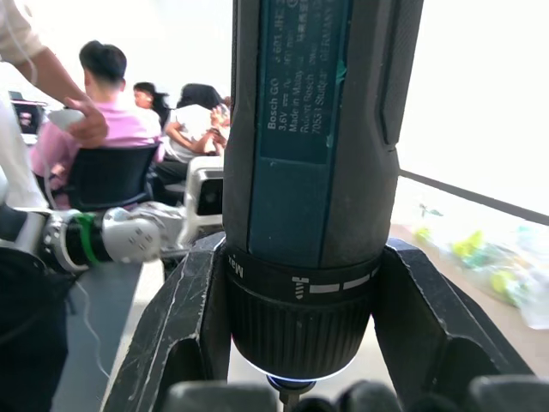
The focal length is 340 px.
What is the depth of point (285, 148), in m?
0.063
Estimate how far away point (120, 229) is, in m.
0.333
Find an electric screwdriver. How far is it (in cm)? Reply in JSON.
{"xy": [311, 160], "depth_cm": 6.2}
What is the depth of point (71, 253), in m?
0.345
